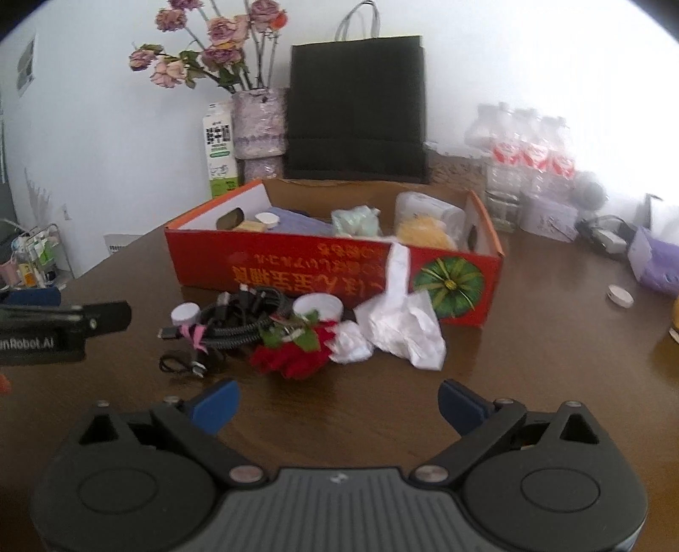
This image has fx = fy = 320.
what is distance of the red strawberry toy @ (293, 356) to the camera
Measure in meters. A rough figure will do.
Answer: About 0.19 meters.
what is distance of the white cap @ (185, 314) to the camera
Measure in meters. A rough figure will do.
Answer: About 0.27 meters.
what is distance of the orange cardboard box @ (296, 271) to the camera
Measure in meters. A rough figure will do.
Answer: About 0.28 meters.
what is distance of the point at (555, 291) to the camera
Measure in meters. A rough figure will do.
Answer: About 0.31 meters.
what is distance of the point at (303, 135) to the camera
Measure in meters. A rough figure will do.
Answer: About 0.54 meters.
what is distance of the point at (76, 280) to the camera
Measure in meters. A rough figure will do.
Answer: About 0.37 meters.
